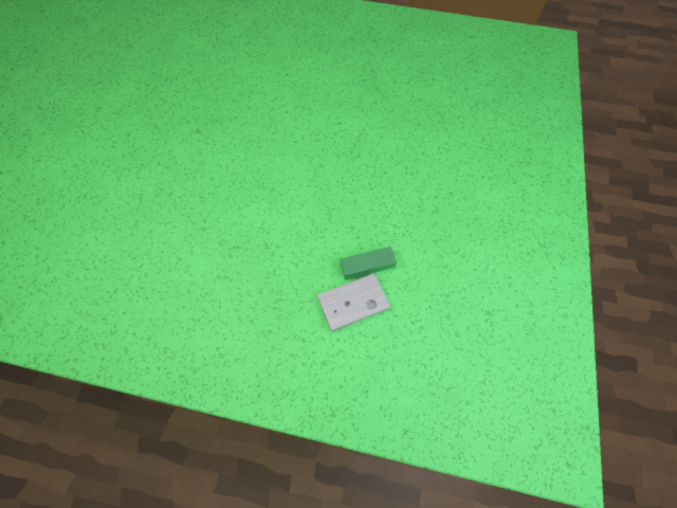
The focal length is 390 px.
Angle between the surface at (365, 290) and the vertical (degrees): 90
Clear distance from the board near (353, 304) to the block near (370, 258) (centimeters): 0.5
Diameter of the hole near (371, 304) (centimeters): 1.4
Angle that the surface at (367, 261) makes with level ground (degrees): 0
